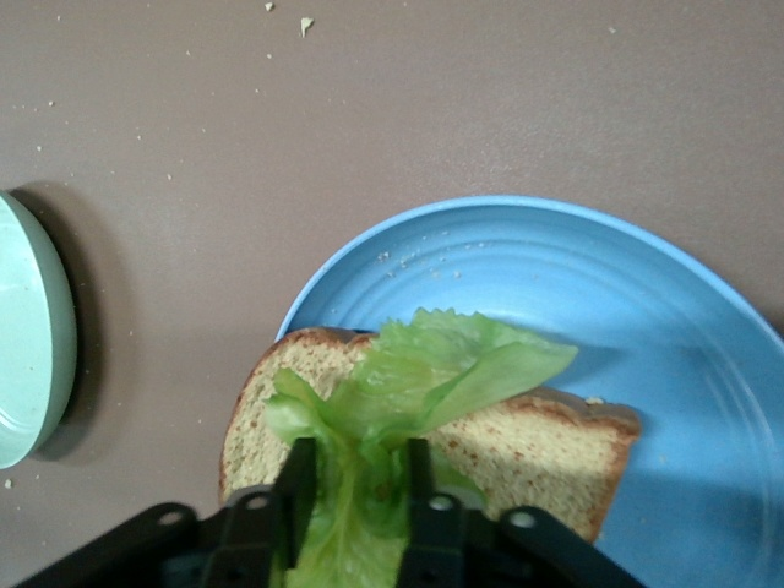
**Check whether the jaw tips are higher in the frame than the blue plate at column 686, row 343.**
No.

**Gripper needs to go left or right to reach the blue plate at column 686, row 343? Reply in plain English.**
Right, that's it.

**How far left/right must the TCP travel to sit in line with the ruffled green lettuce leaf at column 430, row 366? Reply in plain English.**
22 mm right or so.

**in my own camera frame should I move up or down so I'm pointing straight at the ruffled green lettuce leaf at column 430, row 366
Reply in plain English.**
Go up to aim at the ruffled green lettuce leaf at column 430, row 366.

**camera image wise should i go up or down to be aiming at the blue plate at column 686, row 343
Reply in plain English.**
Move the hand up.

